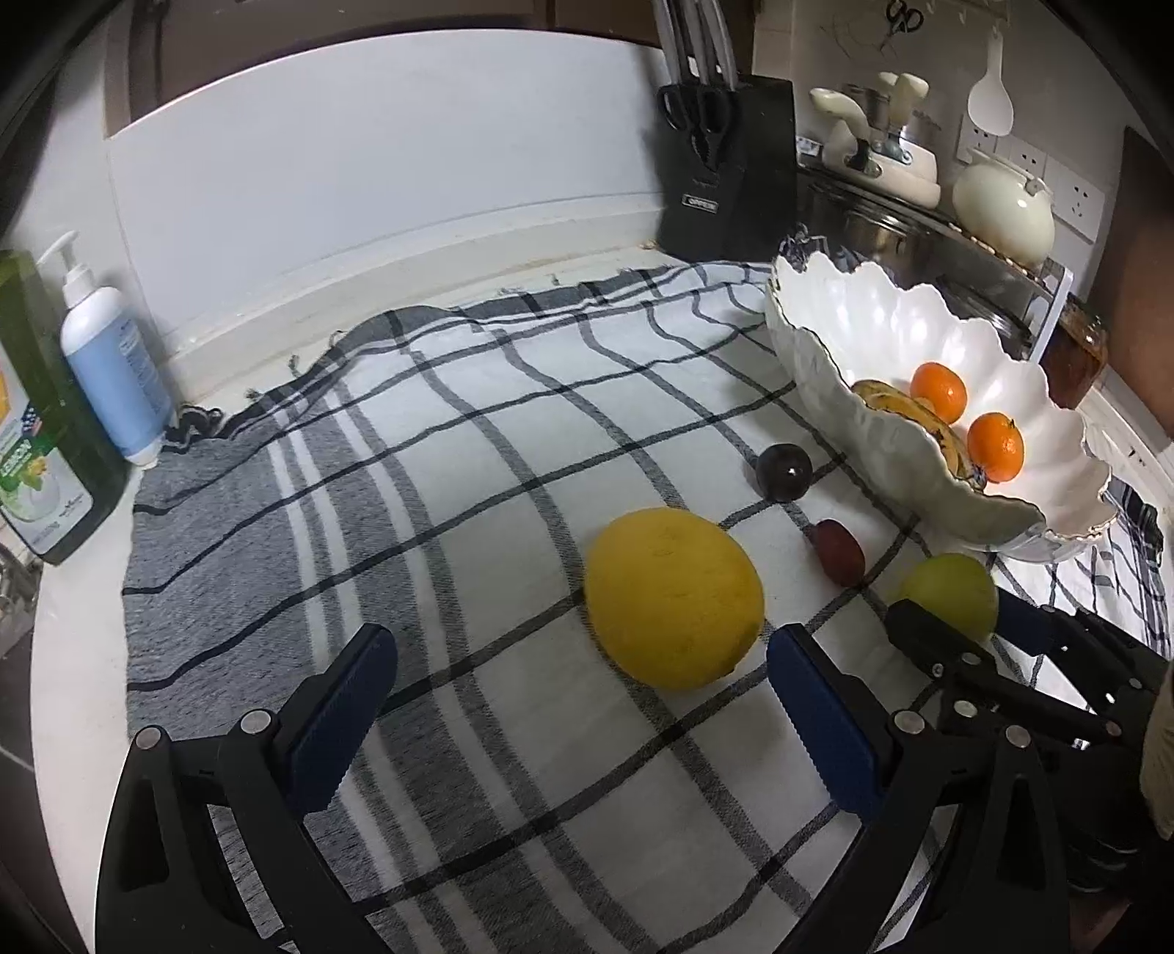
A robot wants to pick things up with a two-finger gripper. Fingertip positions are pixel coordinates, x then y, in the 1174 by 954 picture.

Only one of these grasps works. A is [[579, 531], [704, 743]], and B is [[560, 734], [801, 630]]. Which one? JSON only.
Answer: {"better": "A", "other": "slips"}

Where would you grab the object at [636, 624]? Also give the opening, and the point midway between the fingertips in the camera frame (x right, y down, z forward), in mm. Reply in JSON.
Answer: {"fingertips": [[555, 572], [775, 657]], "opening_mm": 81, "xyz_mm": [28, 39, 145]}

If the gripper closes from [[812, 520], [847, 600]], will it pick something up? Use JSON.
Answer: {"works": true}

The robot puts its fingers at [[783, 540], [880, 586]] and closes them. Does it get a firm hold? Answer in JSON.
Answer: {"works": true}

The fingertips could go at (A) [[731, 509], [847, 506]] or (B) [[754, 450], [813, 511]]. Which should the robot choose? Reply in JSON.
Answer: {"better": "B", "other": "slips"}

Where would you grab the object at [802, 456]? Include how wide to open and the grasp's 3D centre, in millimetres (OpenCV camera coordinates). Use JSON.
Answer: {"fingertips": [[736, 459], [824, 503]], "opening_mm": 50, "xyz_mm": [97, -8, 206]}

